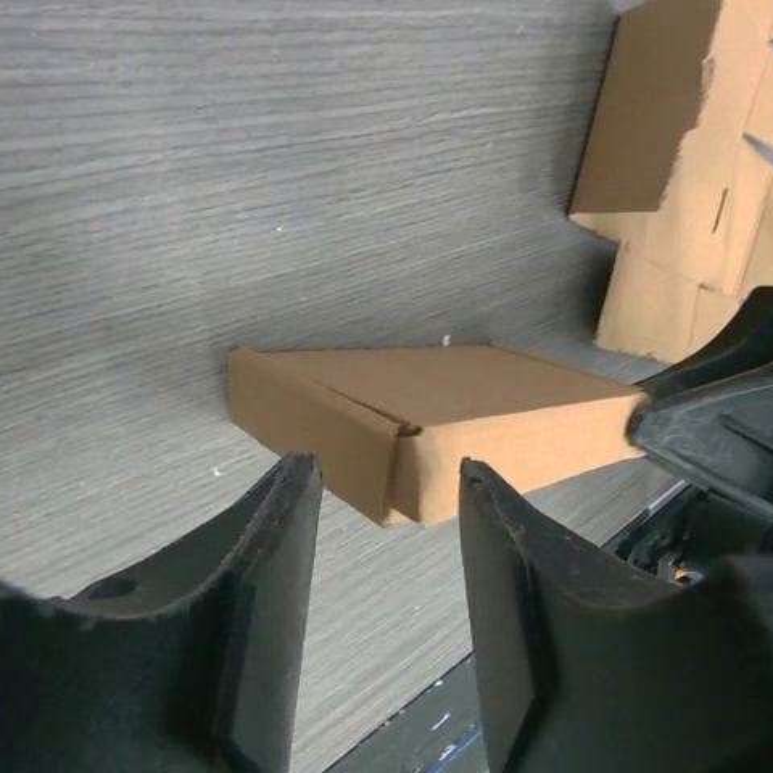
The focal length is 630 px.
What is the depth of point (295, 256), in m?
0.217
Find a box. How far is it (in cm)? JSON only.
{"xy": [390, 419], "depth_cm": 16.4}
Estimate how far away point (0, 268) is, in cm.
16.0
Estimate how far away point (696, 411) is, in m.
0.235
